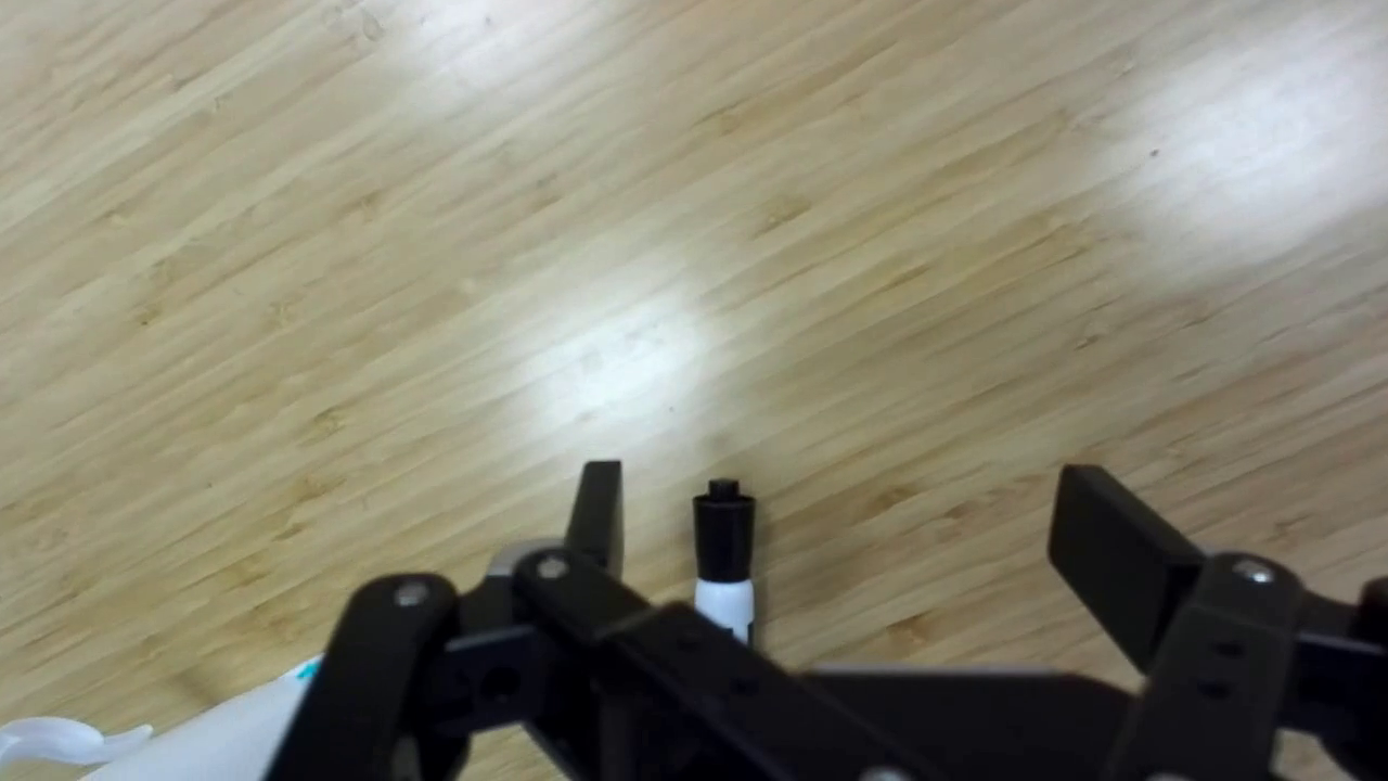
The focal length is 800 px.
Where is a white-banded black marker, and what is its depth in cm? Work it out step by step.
Pixel: (724, 511)
Endpoints: (696, 561), (750, 561)
Span in the image = 750 − 696 = 54 px
Real span ≈ 1.5 cm
Depth = focal length × real span ÷ span in the image = 800 × 1.5 ÷ 54 = 22.2 cm
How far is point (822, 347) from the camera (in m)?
0.23
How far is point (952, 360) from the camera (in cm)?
22.5
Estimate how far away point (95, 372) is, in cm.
25.8
